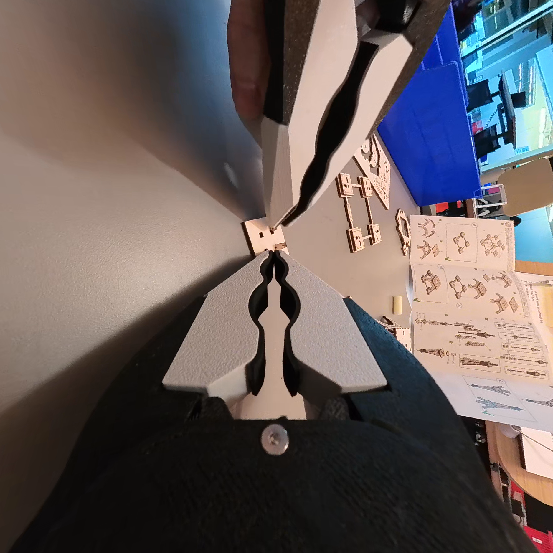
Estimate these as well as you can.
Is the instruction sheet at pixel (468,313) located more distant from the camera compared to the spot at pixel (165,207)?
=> Yes.
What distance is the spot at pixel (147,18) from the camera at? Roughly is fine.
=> 11 cm.
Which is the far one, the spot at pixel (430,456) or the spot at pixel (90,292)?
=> The spot at pixel (90,292).
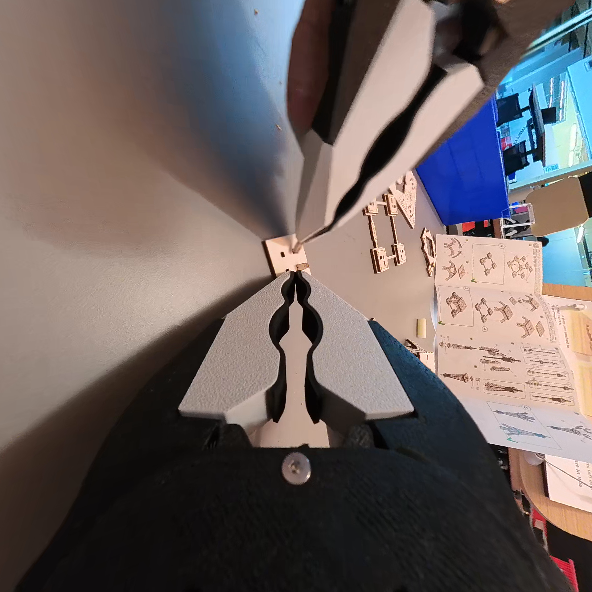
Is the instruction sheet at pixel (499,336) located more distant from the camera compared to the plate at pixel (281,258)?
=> Yes.
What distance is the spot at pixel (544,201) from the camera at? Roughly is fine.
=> 155 cm.
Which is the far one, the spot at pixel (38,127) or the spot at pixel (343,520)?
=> The spot at pixel (38,127).
